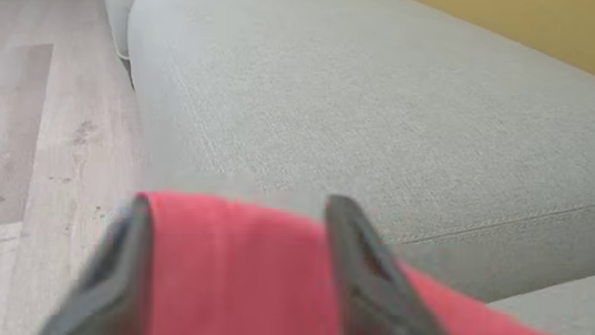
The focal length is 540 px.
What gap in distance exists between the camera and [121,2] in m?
1.48

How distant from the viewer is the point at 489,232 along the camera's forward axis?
1.531 feet

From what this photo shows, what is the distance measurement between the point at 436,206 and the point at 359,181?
0.216ft

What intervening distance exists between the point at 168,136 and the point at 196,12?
14.24 inches

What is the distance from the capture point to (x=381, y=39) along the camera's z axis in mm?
788

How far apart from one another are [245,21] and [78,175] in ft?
1.75

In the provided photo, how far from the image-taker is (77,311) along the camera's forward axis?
7.4 cm

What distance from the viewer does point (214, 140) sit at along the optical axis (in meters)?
0.57

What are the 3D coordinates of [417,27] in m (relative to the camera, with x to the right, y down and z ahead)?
(0.182, -0.216, 0.858)

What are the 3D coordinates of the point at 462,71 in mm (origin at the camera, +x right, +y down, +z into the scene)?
(198, -116, 679)

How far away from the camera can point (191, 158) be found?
58.9cm

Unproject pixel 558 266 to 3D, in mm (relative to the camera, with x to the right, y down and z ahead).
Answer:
(222, 85, 484)

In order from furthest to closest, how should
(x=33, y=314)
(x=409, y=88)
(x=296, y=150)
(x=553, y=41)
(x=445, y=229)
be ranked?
(x=553, y=41)
(x=33, y=314)
(x=409, y=88)
(x=296, y=150)
(x=445, y=229)

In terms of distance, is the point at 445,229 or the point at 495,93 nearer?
the point at 445,229

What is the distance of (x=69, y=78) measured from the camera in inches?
64.73

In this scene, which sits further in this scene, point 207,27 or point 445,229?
point 207,27

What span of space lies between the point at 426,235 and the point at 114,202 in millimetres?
760

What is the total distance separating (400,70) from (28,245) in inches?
27.58

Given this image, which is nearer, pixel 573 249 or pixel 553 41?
pixel 573 249

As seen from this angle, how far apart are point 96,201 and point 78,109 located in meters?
0.50

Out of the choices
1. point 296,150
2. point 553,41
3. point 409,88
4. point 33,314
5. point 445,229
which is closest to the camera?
point 445,229

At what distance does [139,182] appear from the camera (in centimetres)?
112.2

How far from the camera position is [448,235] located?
0.46 meters
